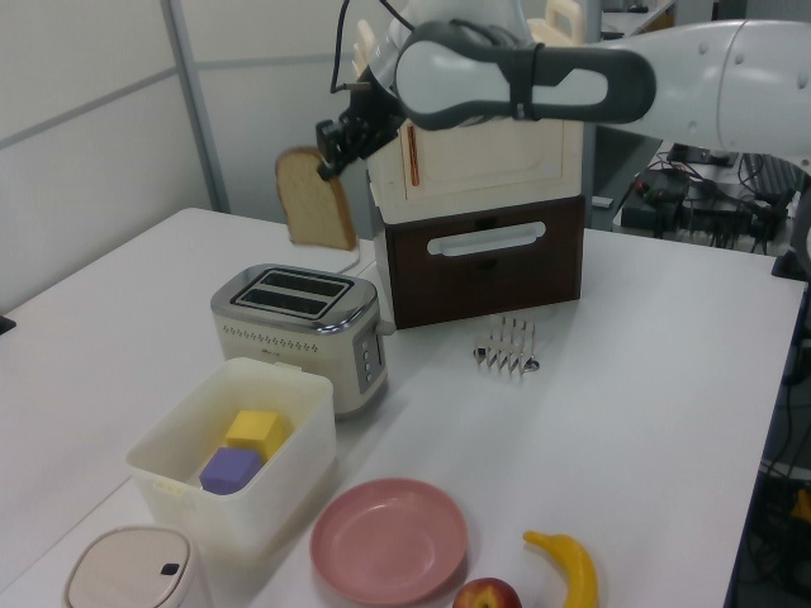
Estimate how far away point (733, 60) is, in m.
0.619
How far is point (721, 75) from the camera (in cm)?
62.4
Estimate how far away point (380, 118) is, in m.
0.915
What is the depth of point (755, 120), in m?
0.620
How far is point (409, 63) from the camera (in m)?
0.736
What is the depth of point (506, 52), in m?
0.692
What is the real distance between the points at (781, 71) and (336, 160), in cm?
54.5
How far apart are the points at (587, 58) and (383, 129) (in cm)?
32.7
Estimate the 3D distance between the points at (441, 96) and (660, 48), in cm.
19.8
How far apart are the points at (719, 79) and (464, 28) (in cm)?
24.7
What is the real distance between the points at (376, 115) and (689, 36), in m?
0.380
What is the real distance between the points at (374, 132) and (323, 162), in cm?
8.3
